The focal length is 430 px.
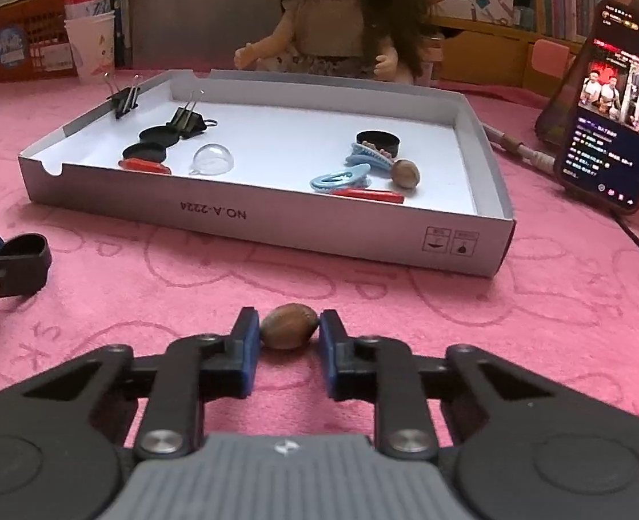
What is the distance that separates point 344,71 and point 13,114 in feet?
1.34

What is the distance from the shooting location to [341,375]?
9.8 cm

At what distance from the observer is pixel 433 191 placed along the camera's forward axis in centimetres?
27.5

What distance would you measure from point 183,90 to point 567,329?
403mm

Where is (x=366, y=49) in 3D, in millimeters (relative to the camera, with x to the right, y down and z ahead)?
(54, -226, 421)

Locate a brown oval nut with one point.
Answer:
(288,325)

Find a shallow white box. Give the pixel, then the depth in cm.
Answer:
[407,247], 20.6 cm

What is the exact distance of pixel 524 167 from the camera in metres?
0.32

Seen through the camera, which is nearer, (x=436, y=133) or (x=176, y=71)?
(x=436, y=133)

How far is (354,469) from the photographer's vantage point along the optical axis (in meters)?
0.05

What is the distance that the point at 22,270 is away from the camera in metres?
0.17

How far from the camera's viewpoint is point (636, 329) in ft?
0.58

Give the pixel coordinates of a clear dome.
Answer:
[213, 159]

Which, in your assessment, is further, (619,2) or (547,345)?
(619,2)

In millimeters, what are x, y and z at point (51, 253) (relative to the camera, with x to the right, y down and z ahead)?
(-149, -1, 204)

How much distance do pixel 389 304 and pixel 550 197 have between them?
177mm

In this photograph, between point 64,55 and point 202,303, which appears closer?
point 202,303

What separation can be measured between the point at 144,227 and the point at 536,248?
0.752 feet

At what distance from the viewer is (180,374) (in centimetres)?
7.9

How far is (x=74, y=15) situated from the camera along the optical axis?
42.8 centimetres
